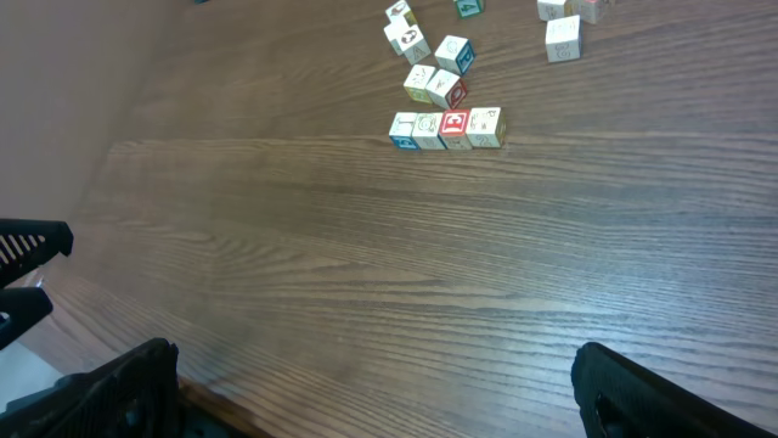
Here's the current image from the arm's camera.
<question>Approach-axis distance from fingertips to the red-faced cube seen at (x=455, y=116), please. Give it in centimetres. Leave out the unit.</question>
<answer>34.7</answer>
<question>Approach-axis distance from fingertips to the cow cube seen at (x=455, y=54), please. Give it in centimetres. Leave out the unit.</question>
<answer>41.0</answer>
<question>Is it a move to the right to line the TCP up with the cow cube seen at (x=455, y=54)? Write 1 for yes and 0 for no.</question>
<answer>1</answer>
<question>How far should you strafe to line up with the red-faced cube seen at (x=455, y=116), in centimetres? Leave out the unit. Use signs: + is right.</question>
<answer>7.0</answer>
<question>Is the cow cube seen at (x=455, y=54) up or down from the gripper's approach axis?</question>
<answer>up</answer>
